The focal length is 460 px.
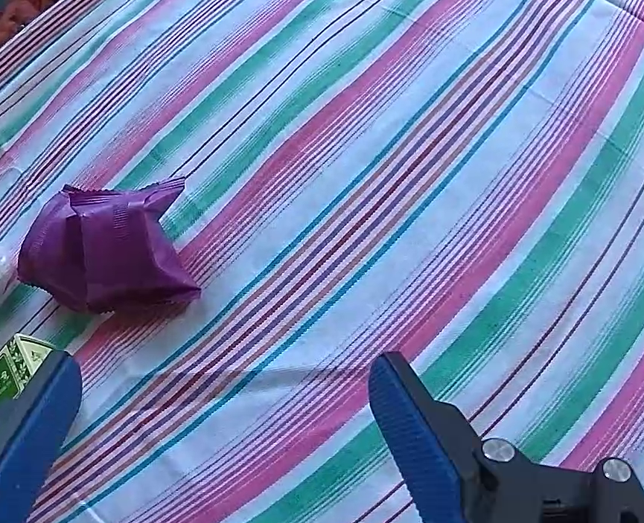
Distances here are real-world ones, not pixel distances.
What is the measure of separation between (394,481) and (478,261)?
8.7 cm

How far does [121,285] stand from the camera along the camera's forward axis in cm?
18.5

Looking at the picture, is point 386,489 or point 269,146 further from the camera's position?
point 269,146

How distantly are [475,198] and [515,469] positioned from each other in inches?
4.99

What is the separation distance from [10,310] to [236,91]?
7.27 inches

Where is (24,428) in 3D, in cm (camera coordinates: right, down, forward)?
(-5.6, 3.4, 7.1)

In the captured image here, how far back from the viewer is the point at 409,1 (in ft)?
0.74

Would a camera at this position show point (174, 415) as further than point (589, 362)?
Yes

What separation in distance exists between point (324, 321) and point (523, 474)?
0.12 meters

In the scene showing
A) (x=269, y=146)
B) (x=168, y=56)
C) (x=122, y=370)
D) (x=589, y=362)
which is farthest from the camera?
(x=168, y=56)

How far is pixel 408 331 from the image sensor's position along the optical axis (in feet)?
0.56

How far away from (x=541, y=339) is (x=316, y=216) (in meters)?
0.11

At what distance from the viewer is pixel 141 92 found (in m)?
0.25

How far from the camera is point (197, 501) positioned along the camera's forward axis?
0.16 metres

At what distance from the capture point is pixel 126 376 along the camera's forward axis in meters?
0.19

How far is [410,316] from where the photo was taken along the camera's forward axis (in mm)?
173

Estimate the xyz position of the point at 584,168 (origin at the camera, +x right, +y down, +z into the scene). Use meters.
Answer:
(0.116, -0.037, 0.172)

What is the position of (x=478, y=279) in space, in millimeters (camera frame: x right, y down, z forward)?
(61, 7, 170)

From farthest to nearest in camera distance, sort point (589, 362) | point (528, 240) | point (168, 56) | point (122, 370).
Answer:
point (168, 56)
point (122, 370)
point (528, 240)
point (589, 362)

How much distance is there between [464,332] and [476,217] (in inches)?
1.84

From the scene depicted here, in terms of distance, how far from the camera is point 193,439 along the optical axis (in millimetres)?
175

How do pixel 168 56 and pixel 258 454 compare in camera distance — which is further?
pixel 168 56

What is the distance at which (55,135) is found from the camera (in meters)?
0.26
